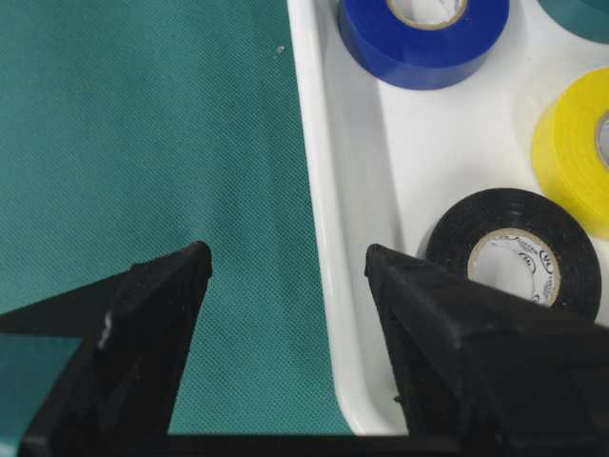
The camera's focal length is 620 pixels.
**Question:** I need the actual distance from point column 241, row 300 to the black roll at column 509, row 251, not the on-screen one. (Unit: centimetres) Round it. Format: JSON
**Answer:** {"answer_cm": 11}

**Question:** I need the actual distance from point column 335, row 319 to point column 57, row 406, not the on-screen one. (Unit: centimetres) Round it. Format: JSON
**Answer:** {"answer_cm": 14}

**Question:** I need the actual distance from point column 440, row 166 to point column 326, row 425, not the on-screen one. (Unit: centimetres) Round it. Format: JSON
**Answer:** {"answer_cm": 12}

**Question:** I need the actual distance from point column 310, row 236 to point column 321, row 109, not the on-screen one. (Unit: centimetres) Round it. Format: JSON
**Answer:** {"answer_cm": 6}

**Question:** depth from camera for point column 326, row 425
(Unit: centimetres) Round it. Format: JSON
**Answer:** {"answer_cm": 24}

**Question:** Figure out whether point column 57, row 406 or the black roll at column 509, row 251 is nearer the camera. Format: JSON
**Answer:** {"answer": "point column 57, row 406"}

